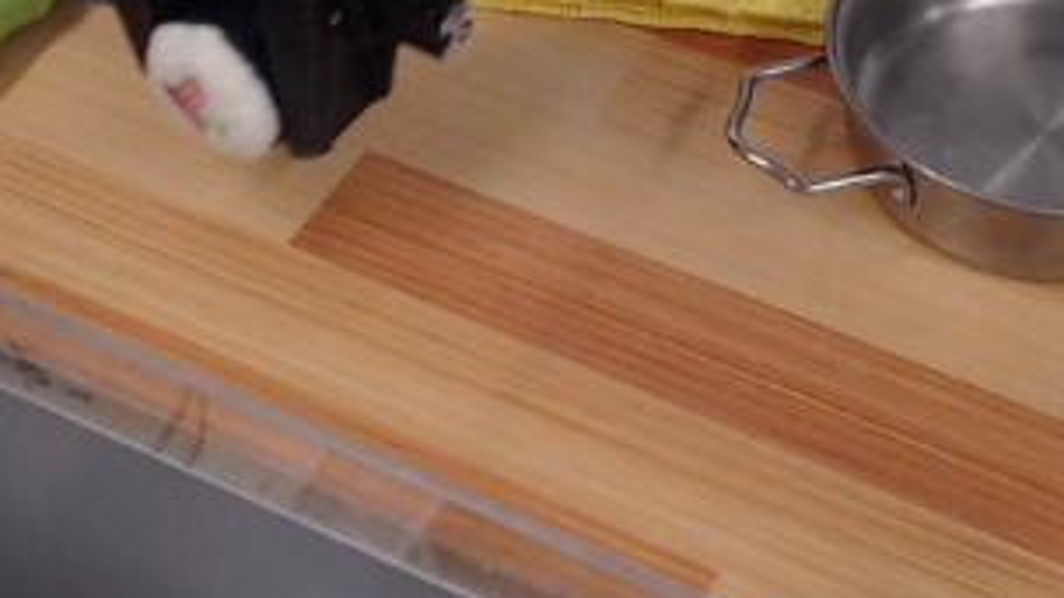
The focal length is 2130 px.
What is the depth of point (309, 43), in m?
0.411
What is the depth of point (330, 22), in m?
0.406
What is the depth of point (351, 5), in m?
0.410
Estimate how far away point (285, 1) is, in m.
0.406
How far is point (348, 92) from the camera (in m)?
0.439
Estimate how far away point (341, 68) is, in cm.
41.5
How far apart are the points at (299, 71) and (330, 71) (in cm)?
0.8
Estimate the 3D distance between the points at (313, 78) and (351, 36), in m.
0.012
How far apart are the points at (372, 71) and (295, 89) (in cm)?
2.4
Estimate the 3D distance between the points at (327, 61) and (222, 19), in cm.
5.8
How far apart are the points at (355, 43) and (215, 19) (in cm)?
5.6
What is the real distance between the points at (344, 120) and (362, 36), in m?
0.031
